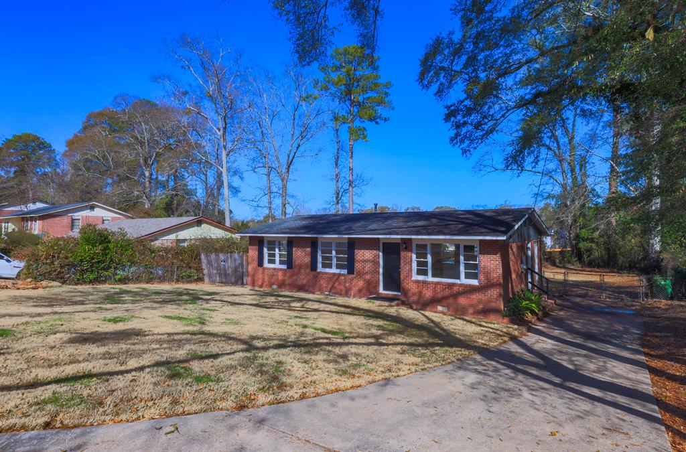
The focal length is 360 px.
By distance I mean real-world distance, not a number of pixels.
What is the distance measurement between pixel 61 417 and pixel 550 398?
6.22m

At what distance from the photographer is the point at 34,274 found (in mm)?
15500

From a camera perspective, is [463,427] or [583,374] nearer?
[463,427]

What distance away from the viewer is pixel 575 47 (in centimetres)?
791

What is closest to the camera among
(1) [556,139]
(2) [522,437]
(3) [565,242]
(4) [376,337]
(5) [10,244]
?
(2) [522,437]

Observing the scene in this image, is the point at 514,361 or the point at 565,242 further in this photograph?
the point at 565,242

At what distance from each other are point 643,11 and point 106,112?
2157 inches

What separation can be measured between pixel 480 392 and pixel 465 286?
638 centimetres

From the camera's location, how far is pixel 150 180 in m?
41.4

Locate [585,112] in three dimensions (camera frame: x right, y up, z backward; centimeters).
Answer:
(594, 278, -886)

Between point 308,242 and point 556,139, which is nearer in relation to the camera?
point 556,139

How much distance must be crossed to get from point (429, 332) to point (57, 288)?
1424cm

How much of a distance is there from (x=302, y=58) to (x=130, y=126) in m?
39.0

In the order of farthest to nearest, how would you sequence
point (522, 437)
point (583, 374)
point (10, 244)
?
point (10, 244) > point (583, 374) > point (522, 437)

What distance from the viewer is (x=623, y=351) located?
812cm

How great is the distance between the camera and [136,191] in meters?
39.5

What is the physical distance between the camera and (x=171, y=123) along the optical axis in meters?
32.9

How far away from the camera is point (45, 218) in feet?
106

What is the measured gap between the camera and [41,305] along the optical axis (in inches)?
404

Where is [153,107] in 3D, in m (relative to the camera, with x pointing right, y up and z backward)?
(-21.00, 13.16, -40.22)

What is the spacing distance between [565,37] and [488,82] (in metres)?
2.25

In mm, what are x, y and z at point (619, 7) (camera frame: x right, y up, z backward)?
(5745, 4554, -7535)

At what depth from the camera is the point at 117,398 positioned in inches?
173
